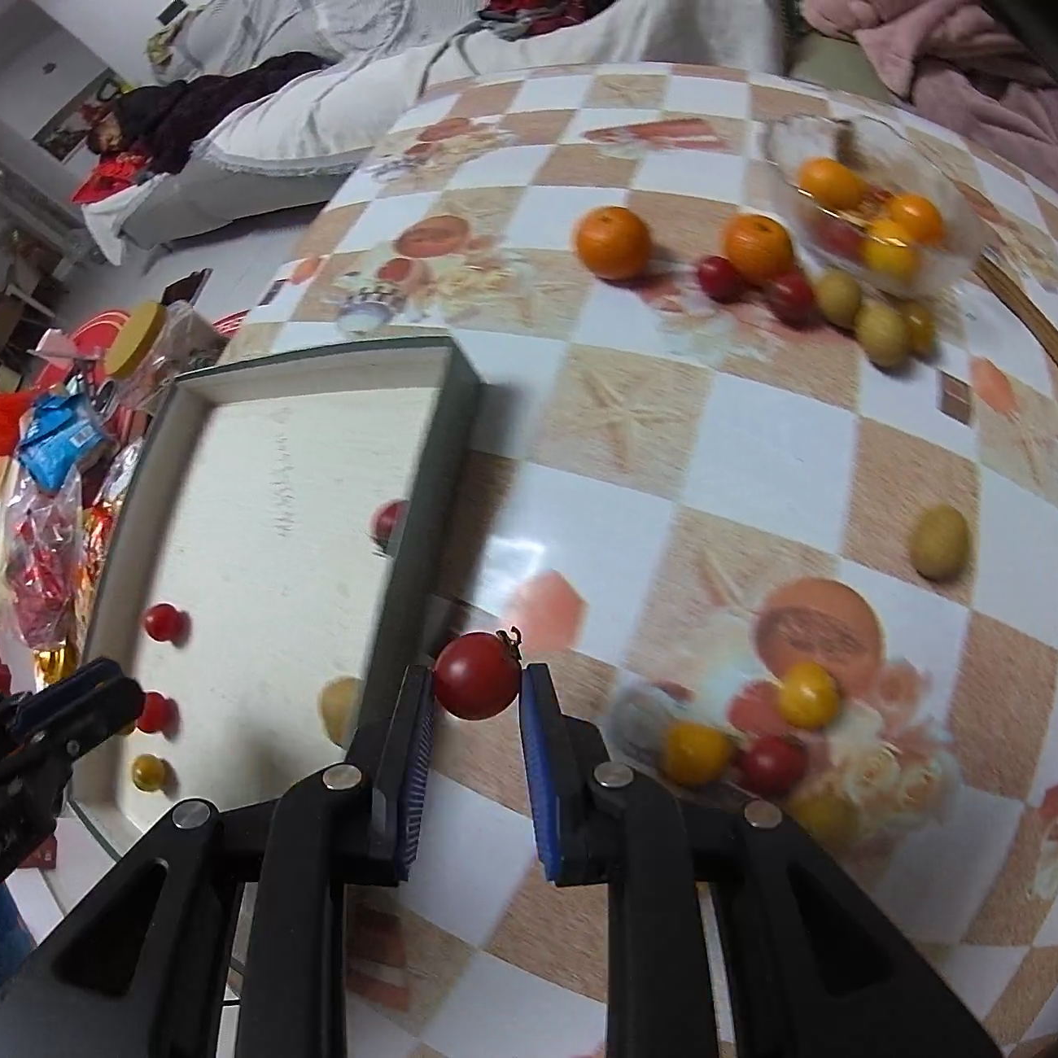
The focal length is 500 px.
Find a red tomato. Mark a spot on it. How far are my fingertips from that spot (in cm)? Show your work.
Where the fingertips would meet: at (477, 693), depth ≈ 12.9 cm
Red tomato: at (478, 686), depth ≈ 11.6 cm
Ahead = object depth − fingertip depth = 11.6 − 12.9 = -1.3 cm
Right of the fingertips ≈ 0.0 cm
Down from the fingertips ≈ -0.5 cm
Total distance = √(ahead² + right² + down²) = √((-1.3)² + 0.0² + (-0.5)²) = 1.4 cm
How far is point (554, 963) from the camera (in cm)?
14.2
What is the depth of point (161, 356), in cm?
46.0
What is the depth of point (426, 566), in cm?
19.3
